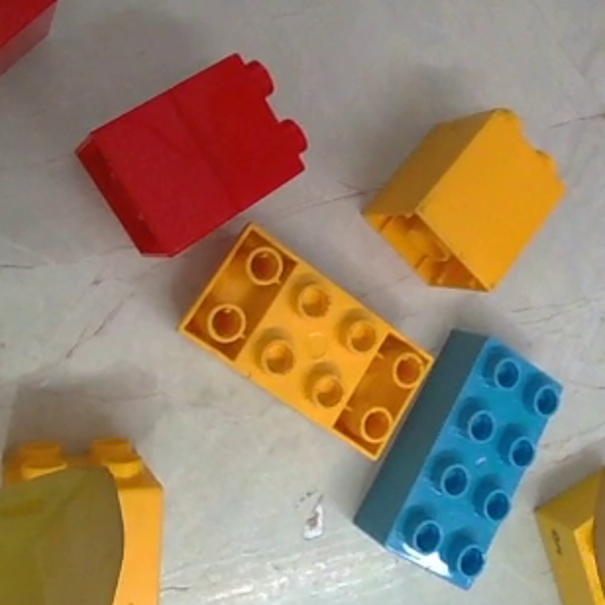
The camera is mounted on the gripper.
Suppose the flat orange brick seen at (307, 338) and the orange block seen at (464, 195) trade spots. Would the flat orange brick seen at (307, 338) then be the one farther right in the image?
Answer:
yes
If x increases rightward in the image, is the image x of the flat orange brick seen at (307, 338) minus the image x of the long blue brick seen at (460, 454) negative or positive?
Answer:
negative
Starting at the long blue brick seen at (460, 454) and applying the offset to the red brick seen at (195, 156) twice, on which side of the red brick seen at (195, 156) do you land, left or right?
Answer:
left
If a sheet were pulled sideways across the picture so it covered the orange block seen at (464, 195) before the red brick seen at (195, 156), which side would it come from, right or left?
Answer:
right
